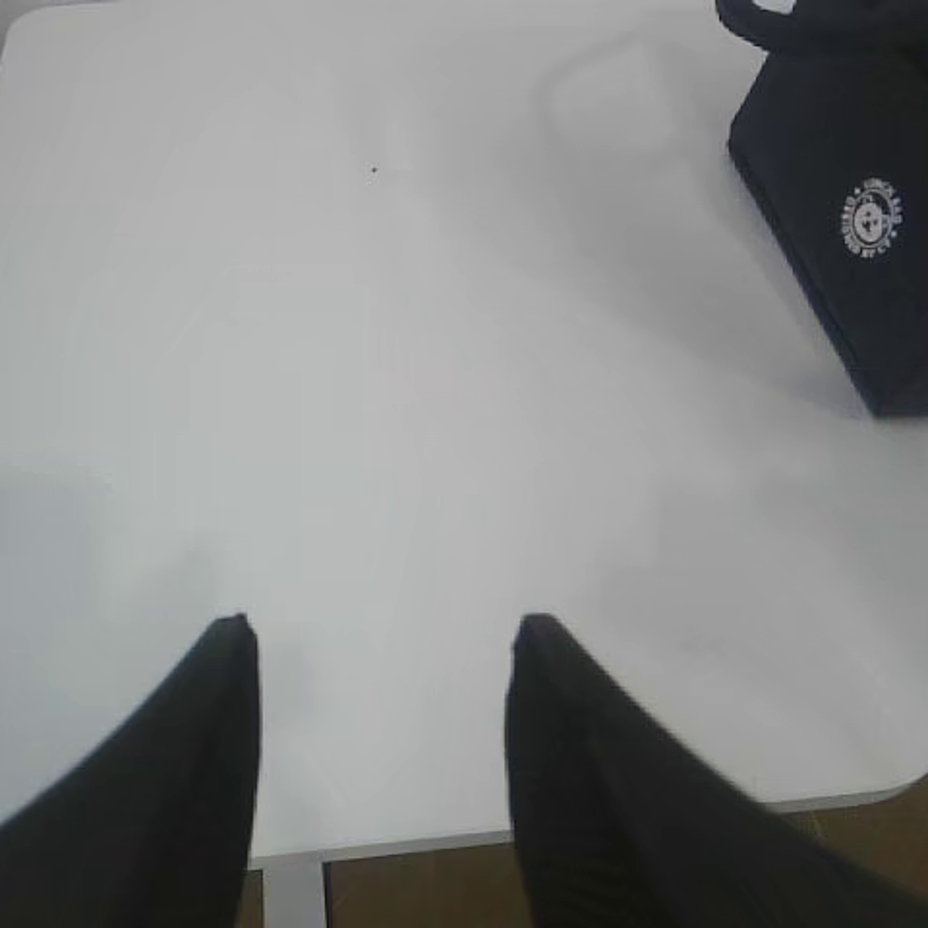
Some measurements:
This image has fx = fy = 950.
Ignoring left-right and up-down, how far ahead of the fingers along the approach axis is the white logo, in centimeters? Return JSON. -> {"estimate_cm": 33.4}
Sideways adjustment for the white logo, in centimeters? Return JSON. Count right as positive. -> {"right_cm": 22.0}
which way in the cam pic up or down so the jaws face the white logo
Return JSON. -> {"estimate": "up"}
